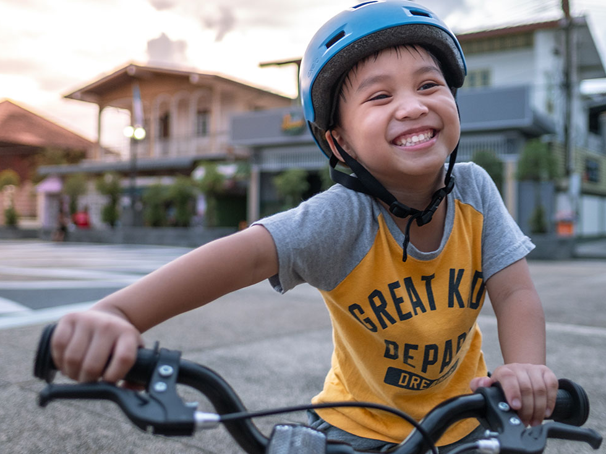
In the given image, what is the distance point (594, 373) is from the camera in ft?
11.9

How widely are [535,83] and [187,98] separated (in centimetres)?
1783

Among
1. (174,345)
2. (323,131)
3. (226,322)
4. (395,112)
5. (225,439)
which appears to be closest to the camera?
(395,112)

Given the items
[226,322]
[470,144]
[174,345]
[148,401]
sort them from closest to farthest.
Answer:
[148,401] → [174,345] → [226,322] → [470,144]

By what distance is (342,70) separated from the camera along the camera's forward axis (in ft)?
4.70

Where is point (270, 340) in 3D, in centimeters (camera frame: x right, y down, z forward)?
(-26, 94, 468)

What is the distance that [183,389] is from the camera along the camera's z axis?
339 cm

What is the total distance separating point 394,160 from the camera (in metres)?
1.30

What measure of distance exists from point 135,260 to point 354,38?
1228 cm

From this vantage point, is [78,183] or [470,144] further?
[78,183]

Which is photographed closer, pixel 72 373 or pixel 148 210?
pixel 72 373

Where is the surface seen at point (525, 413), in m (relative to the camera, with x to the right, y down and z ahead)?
(0.39, 0.32, 0.97)

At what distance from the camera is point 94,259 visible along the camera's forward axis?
535 inches

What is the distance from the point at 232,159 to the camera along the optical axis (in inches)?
1044

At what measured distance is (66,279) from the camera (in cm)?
888

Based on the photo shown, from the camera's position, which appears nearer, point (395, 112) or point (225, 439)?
point (395, 112)

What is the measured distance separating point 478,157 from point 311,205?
649 inches

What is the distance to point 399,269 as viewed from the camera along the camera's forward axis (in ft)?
4.64

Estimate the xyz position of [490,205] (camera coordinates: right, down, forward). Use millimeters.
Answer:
(535, -62, 1564)

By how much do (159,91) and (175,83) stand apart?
142 cm

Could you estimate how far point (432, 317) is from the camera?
1.41 metres

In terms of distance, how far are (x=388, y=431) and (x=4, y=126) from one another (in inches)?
1783

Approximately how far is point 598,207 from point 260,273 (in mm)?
25239
